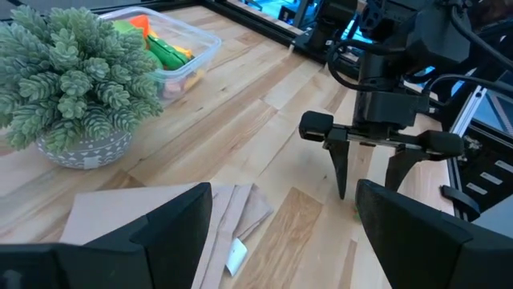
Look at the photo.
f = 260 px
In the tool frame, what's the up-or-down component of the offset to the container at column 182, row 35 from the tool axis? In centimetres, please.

8.4 centimeters up

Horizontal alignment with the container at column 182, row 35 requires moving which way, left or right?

left

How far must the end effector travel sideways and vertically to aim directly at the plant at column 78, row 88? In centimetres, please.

14.8 centimeters to the left and 3.0 centimeters up

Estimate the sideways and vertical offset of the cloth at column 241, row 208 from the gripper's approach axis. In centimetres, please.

2.9 centimeters to the left and 9.6 centimeters down

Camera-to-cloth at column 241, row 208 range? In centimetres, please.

26.9 centimeters

